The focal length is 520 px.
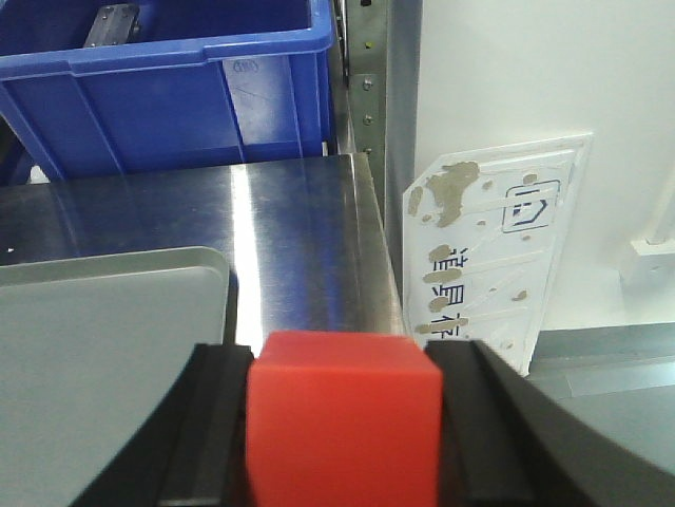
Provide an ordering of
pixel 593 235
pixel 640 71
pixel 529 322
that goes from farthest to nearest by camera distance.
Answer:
1. pixel 529 322
2. pixel 593 235
3. pixel 640 71

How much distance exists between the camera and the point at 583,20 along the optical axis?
735 mm

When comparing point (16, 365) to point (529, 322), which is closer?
point (16, 365)

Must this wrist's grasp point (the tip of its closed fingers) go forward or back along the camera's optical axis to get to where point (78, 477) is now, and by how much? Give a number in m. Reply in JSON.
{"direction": "forward", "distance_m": 0.200}

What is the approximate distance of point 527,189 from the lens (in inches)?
35.53

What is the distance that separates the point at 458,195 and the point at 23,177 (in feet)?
2.071

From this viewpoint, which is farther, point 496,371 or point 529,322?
point 529,322

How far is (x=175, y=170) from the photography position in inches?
22.32

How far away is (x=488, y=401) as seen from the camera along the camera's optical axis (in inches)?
3.54

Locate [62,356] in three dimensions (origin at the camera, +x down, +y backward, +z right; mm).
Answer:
(90, -388, -203)

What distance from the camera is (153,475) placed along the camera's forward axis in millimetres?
72

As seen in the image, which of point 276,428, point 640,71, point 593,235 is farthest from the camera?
point 593,235

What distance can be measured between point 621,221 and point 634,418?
1.725ft

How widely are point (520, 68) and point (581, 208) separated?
331 mm

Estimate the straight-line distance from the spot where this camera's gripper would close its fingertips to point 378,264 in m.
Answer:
0.307

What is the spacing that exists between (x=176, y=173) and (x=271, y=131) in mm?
113

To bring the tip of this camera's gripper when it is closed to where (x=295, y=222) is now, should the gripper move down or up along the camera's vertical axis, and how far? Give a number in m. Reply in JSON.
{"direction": "up", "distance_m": 0.042}

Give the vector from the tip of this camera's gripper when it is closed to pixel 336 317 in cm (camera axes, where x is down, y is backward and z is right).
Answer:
(3.2, -26.8, -0.1)

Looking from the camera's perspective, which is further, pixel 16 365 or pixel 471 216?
pixel 471 216

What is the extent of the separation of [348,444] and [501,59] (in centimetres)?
76.8

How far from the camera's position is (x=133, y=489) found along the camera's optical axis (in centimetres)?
6.9

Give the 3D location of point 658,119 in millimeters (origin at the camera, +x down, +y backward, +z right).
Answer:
(-187, -853, 521)

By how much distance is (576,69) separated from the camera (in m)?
0.781

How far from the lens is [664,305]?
119.1cm

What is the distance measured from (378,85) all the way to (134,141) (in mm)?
309

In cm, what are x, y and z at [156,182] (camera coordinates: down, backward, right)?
(-5.6, -55.8, -19.3)

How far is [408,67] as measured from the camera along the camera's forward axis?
2.569ft
